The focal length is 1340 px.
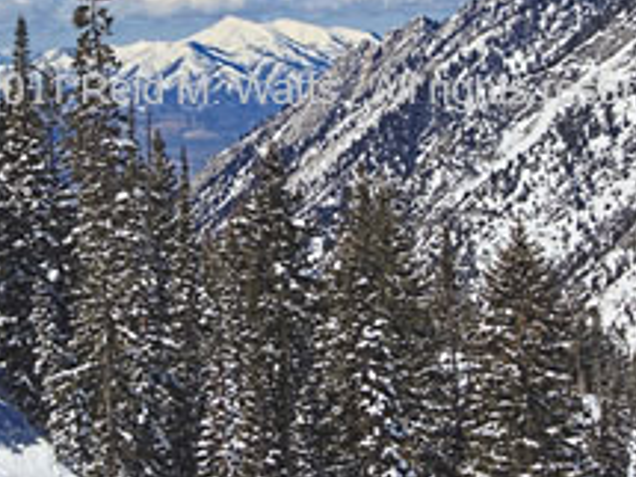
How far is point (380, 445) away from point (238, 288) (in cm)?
1604

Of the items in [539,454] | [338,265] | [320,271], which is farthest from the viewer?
[320,271]

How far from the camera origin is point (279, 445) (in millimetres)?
44816

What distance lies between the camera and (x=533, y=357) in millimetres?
40576

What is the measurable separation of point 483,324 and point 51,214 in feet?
85.7

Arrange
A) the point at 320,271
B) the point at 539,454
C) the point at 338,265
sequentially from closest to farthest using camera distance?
the point at 539,454, the point at 338,265, the point at 320,271

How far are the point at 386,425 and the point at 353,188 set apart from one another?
13783mm

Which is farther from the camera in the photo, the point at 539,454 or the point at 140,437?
the point at 140,437

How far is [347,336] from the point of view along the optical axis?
4435 cm

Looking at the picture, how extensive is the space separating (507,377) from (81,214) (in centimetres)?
2407

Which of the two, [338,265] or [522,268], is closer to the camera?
[522,268]

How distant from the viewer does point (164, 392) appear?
55.5 metres

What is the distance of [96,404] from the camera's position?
177 feet

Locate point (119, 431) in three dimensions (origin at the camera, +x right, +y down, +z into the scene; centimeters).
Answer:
(-760, 730, 5183)

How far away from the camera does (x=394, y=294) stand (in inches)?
1858

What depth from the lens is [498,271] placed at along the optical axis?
41.9m

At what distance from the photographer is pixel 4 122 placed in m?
63.1

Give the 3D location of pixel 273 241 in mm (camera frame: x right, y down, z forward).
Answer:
(-1737, 91, 52113)

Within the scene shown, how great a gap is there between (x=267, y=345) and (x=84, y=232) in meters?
11.0

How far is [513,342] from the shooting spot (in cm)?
4081

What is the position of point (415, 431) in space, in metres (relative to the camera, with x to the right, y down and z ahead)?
(3.12, 6.19, 44.77)

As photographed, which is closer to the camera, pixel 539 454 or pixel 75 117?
pixel 539 454

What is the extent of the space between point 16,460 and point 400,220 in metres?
17.8
